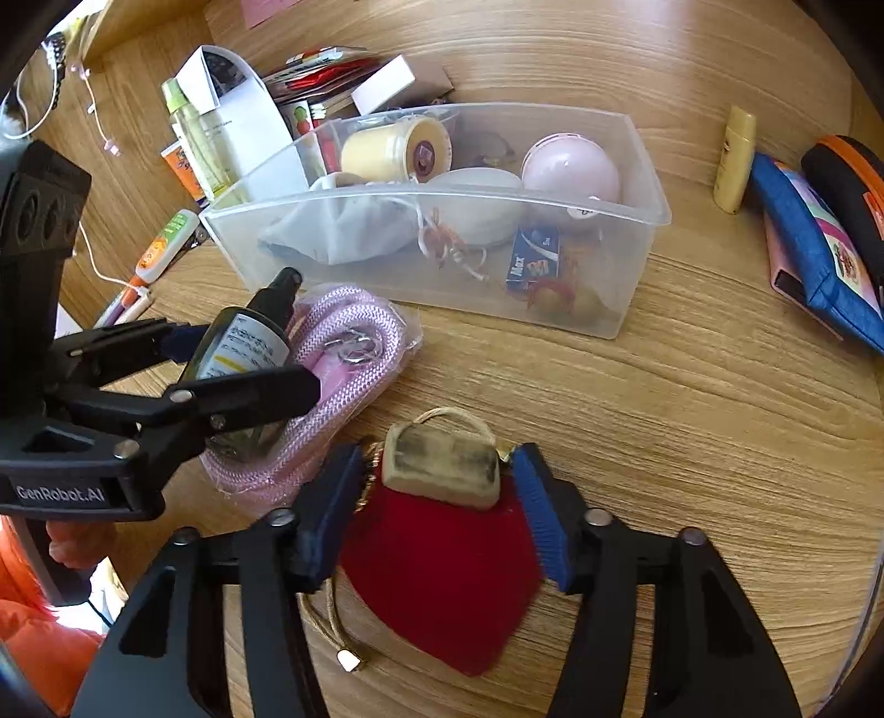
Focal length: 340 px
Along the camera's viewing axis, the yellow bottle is 0.243 meters out.
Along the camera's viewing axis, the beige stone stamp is 0.112 meters out.
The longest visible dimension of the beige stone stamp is 0.041 meters.
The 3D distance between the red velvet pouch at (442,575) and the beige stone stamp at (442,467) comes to 0.040 meters.
